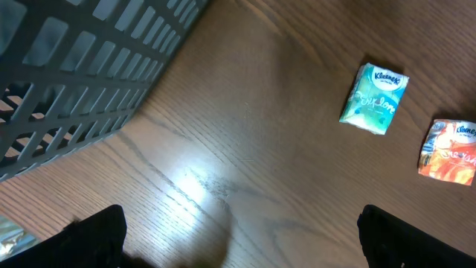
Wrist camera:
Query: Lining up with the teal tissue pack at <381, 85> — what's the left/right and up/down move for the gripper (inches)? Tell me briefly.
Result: That's 6.5 inches to the right and 0.0 inches up.
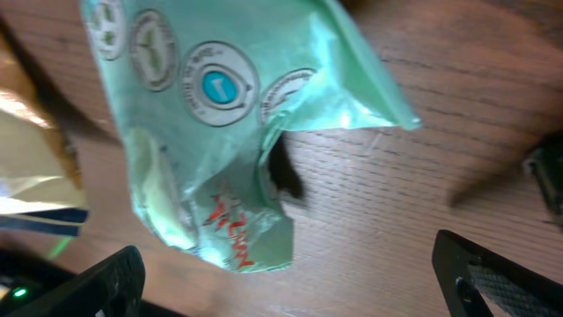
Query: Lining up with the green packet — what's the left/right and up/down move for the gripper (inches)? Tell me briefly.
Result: That's 0.3 inches to the left and 2.5 inches up.
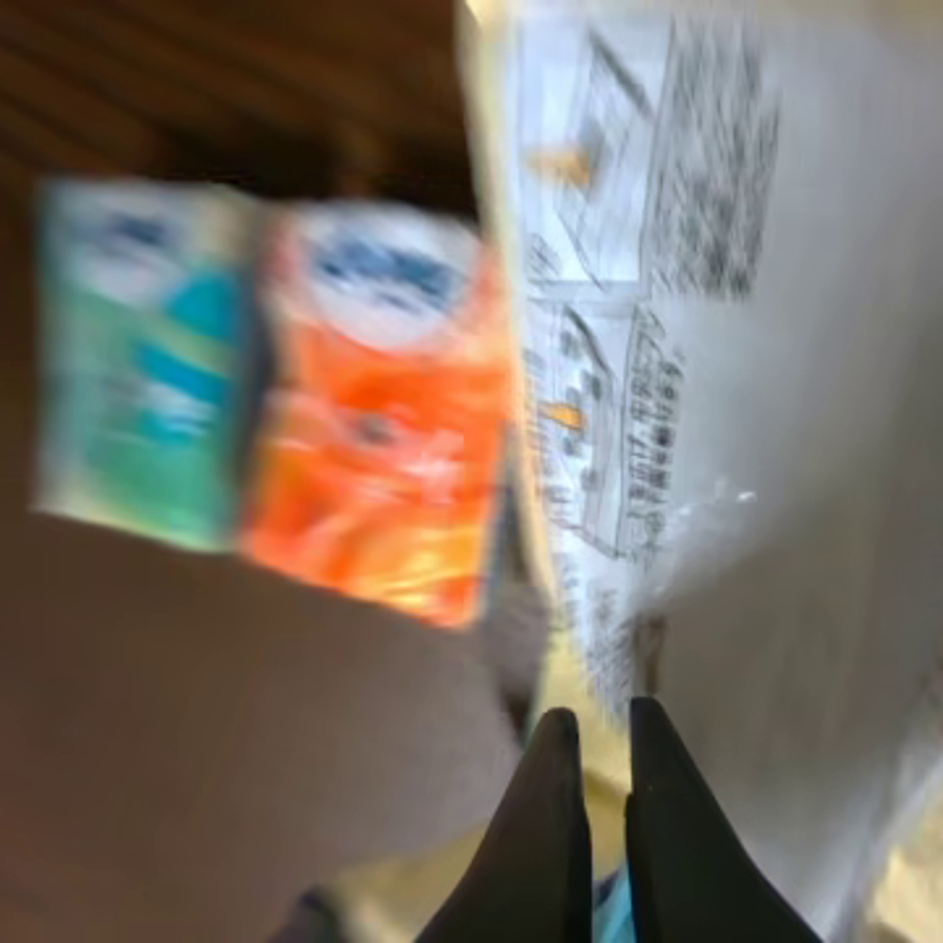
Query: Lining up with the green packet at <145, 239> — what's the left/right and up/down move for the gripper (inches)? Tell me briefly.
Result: That's 3.4 inches to the left and 1.7 inches up.
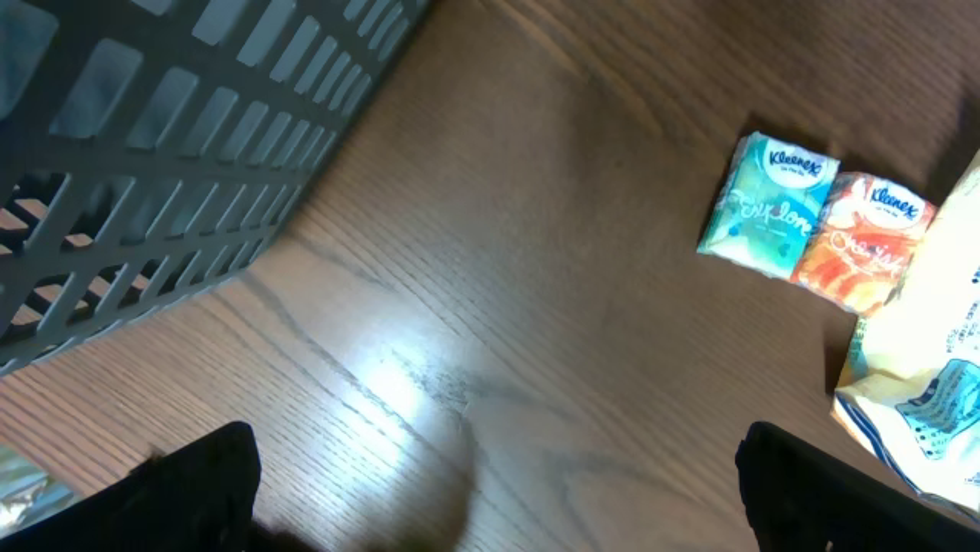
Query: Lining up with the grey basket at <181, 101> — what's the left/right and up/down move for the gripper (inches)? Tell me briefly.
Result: That's 3.8 inches to the left and 2.1 inches up.
